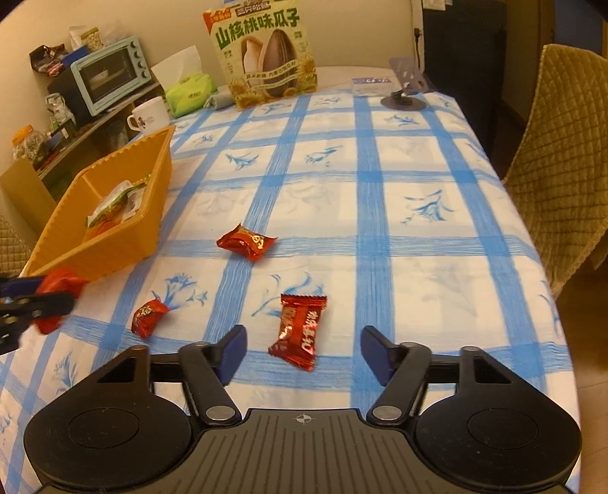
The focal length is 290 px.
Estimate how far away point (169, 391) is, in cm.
17.8
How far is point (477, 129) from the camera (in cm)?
78.9
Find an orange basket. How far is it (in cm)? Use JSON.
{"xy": [113, 243], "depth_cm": 24.0}
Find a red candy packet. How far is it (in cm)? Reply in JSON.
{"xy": [298, 333], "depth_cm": 18.6}
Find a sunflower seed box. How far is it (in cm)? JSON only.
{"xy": [265, 57], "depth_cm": 46.2}
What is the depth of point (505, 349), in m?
0.161
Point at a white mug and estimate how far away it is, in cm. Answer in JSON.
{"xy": [148, 114], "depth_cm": 53.1}
